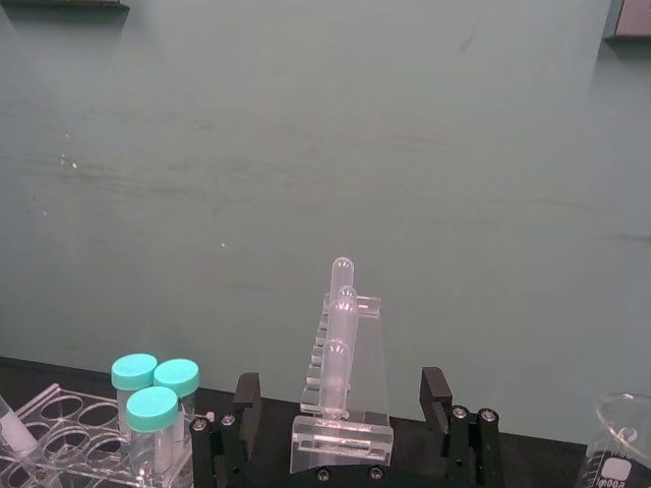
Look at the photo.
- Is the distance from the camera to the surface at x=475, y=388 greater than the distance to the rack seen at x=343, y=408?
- Yep.
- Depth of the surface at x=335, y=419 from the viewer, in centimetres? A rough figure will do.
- Around 19 cm.
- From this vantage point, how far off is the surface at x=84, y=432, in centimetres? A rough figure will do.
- The camera is 36 cm from the surface at x=84, y=432.
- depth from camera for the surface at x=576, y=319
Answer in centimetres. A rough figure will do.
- Estimated at 76 cm.
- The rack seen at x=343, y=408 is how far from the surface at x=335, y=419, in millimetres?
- Straight line: 8 mm.
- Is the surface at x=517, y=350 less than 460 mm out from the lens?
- Nope.
